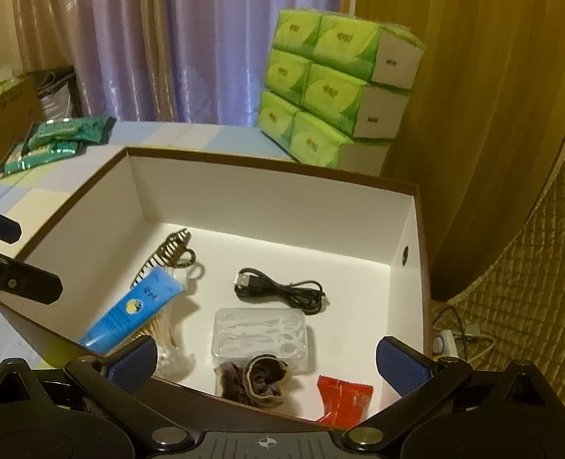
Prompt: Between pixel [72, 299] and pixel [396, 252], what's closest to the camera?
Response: pixel [72, 299]

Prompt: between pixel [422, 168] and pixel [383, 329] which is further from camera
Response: pixel [422, 168]

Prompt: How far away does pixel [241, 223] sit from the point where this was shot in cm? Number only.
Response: 40.8

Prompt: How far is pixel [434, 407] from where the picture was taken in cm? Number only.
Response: 6.3

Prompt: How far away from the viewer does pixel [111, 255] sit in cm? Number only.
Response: 37.9

